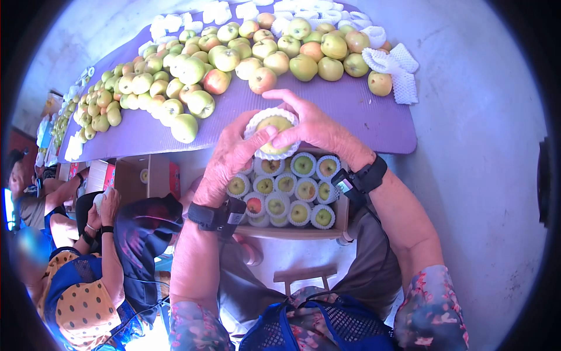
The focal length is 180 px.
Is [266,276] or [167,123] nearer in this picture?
[167,123]

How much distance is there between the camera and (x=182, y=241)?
231 millimetres

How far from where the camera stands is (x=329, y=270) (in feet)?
2.223

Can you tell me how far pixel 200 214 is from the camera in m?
0.231

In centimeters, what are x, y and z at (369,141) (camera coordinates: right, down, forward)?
(19.3, -8.5, 34.3)

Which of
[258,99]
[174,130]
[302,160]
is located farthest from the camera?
[302,160]

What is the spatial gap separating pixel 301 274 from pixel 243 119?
657 millimetres

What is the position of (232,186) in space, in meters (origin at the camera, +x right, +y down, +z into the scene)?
(-0.157, 0.016, 0.594)

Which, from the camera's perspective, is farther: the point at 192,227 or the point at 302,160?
the point at 302,160

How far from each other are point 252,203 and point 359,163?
41.9 centimetres

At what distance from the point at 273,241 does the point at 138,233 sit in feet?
1.714

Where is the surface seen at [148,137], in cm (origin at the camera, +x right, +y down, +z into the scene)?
(-35.8, -12.3, 38.5)

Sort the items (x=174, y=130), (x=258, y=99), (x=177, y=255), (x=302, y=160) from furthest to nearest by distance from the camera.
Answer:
(x=302, y=160)
(x=258, y=99)
(x=174, y=130)
(x=177, y=255)

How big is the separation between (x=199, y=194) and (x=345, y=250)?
668 mm

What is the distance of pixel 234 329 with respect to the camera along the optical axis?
0.936 ft

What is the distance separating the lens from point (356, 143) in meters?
0.226

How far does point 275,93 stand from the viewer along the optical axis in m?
0.256

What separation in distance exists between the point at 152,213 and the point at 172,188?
1.014 feet

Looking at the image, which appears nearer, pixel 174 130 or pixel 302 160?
pixel 174 130

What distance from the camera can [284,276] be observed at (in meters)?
0.680

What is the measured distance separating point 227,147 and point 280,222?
17.22 inches

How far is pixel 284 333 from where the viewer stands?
7.51 inches

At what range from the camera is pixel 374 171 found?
22.3 centimetres
